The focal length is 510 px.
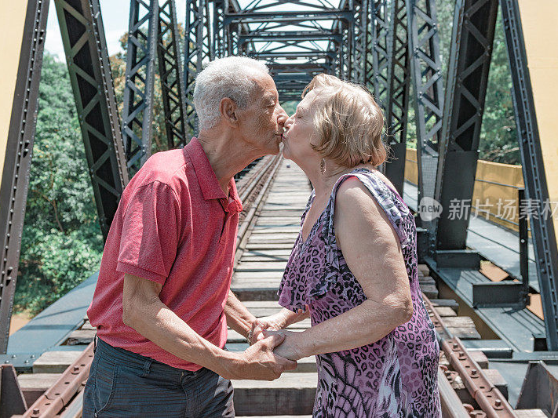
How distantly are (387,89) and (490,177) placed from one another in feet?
21.7

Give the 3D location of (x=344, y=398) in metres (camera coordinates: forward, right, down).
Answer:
(1.67, 0.22, 0.62)

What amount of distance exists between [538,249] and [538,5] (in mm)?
2123

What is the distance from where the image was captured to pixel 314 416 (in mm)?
1838

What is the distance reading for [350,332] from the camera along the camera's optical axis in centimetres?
154

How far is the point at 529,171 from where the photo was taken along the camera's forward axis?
14.2 feet

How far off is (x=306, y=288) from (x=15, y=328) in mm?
28619

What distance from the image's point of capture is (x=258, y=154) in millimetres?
1973

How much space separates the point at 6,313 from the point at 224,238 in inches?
102

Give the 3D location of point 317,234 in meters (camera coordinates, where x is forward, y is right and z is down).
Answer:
(1.61, 0.12, 0.08)

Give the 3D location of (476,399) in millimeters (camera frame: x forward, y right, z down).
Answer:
(3030, 1178, 1136)

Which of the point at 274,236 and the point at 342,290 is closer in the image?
the point at 342,290

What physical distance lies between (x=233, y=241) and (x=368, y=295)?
762mm

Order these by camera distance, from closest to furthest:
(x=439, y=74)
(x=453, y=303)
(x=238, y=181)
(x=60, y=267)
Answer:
(x=453, y=303)
(x=439, y=74)
(x=238, y=181)
(x=60, y=267)

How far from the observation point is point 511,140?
27.9 meters

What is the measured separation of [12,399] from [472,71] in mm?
5631

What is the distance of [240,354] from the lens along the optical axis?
5.67 feet

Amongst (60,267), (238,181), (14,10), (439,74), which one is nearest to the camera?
(14,10)

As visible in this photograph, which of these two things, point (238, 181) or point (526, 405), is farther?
point (238, 181)

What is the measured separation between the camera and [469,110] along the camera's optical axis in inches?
250

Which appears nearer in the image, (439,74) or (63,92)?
(439,74)

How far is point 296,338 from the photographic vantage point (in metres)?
1.68

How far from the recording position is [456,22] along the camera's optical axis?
19.3 feet
